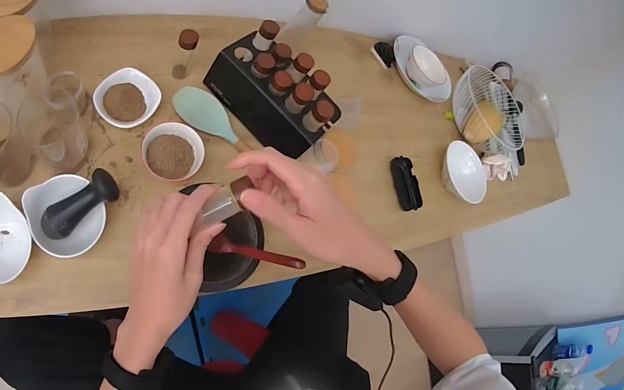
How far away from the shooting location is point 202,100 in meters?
0.527

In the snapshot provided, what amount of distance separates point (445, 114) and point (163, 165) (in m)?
0.683

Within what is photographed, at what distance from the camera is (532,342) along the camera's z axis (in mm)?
1013

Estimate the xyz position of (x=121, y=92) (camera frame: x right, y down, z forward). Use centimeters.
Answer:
(-28.4, -15.7, 45.0)

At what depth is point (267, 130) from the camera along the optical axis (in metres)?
0.552

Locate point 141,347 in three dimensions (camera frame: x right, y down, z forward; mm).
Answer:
(-156, 145, 274)

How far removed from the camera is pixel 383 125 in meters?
0.722

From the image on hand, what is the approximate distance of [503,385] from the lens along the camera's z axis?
291 mm

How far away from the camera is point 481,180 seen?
2.434 ft

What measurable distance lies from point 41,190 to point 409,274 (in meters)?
0.463

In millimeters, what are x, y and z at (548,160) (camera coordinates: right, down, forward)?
(818, -113, 983)

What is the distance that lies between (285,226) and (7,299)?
1.308 ft

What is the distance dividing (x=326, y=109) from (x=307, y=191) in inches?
8.50

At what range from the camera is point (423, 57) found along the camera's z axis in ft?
2.512

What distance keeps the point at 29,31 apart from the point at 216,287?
0.407 m

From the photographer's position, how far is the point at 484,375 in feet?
1.024

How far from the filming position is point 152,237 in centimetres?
30.0

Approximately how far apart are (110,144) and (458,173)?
687 millimetres
